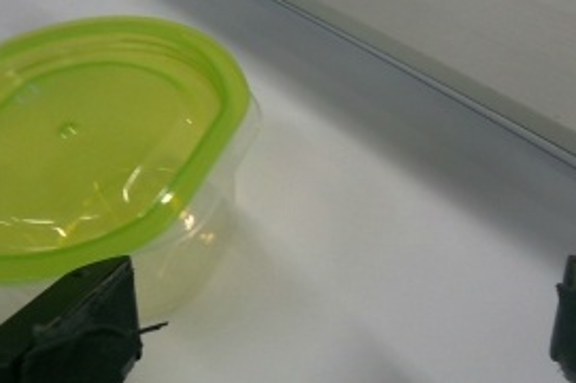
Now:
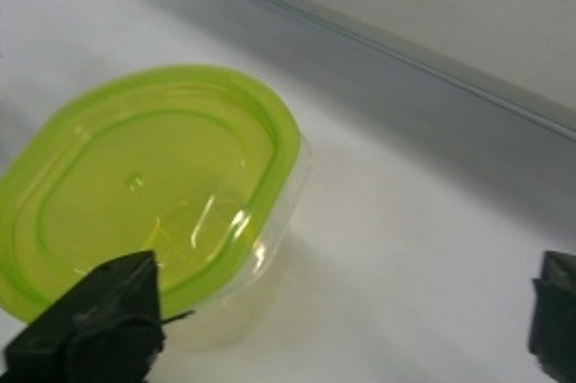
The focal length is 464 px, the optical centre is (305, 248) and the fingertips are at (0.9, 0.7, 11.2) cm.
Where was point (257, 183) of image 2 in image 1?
[199, 141]
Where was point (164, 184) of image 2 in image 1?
[100, 135]
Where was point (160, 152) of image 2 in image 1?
[97, 100]
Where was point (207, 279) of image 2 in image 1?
[136, 232]
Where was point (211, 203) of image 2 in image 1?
[149, 158]
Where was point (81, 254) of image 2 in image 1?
[0, 202]
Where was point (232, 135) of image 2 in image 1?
[178, 92]
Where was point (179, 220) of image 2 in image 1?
[113, 173]
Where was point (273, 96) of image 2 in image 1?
[225, 54]
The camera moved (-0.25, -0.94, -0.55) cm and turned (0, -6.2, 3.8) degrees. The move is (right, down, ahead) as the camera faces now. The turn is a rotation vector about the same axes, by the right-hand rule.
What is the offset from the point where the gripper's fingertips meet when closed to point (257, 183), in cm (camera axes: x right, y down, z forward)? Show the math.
In image 1: (199, 141)
Lens distortion: small
Without the rotation = (199, 141) rotated by (0, 6.2, -3.8) degrees = (244, 149)
Shift in y = 149 − 183 = -34 px
Pixels from centre = 149 − 248 = -99 px
Depth = (focal length × move down − pixels from centre × move ahead) ÷ shift = (464 × (-0.94) − (-99) × (-0.55)) ÷ (-34) = (-436.16 − 54.45) ÷ (-34) = -490.61 ÷ (-34) = 14.4 cm
Right of the camera = (x − centre x) × depth ÷ focal length = (257 − 305) × 14.4 ÷ 464 = -1.5 cm
Down from the camera = (y − centre y) × depth ÷ focal length = (183 − 248) × 14.4 ÷ 464 = -2.0 cm
From the fingertips = (right, down, depth) − fingertips = (-1.5, -2.0, 14.4) − (0.9, 0.7, 11.2) = (-2.4, -2.7, 3.2) cm
Would the fingertips close on that exact spot? no
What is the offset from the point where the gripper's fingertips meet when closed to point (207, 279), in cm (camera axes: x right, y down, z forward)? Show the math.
In image 1: (136, 232)
Lens distortion: small
Without the rotation = (136, 232) rotated by (0, 6.2, -3.8) degrees = (190, 242)
Shift in y = 242 − 279 = -37 px
Pixels from centre = 242 − 248 = -6 px
Depth = (focal length × move down − pixels from centre × move ahead) ÷ shift = (464 × (-0.94) − (-6) × (-0.55)) ÷ (-37) = (-436.16 − 3.3) ÷ (-37) = -439.46 ÷ (-37) = 11.9 cm
Right of the camera = (x − centre x) × depth ÷ focal length = (207 − 305) × 11.9 ÷ 464 = -2.5 cm
Down from the camera = (y − centre y) × depth ÷ focal length = (279 − 248) × 11.9 ÷ 464 = 0.8 cm
From the fingertips = (right, down, depth) − fingertips = (-2.5, 0.8, 11.9) − (0.9, 0.7, 11.2) = (-3.4, 0.1, 0.7) cm
Would the fingertips close on that exact spot? maybe
